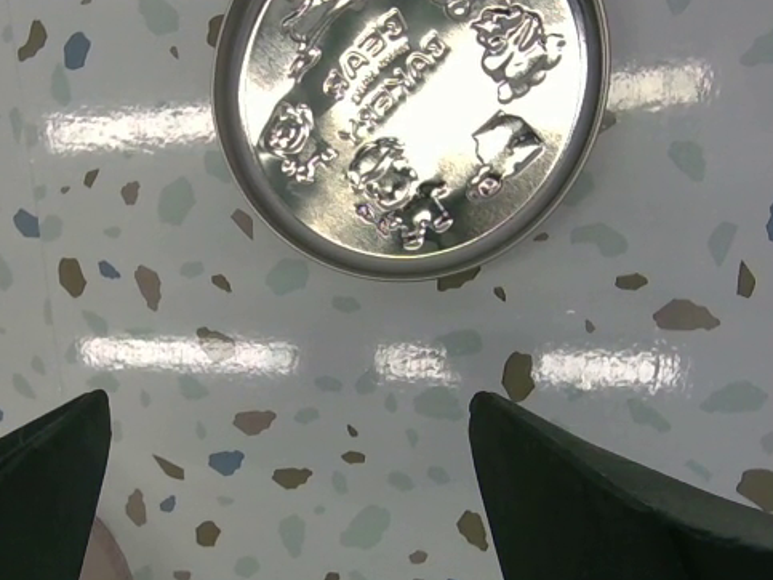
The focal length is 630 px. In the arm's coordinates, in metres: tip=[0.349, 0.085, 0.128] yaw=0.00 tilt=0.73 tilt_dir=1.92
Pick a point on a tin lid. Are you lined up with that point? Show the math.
Tin lid: at (412, 82)
Going straight down, the gripper lands at: (375, 321)
Gap right in the image: about 0.013 m
Gap up in the image: about 0.090 m
Image right, in the arm's axes = (cos(yaw), sin(yaw)) = (cos(0.00), sin(0.00)) = (1.000, 0.000)
Image up, in the arm's axes = (-sin(yaw), cos(yaw)) = (0.000, 1.000)
Move = gap right * image right + gap up * image up = 0.013 * (1.000, 0.000) + 0.090 * (0.000, 1.000) = (0.013, 0.090) m
Goal = tip + move = (0.349, 0.085) + (0.013, 0.090) = (0.362, 0.175) m
Distance to move = sqrt(0.013^2 + 0.090^2) = 0.091 m
Lined up (within 0.02 m)? 0.091 >= 0.02, so no
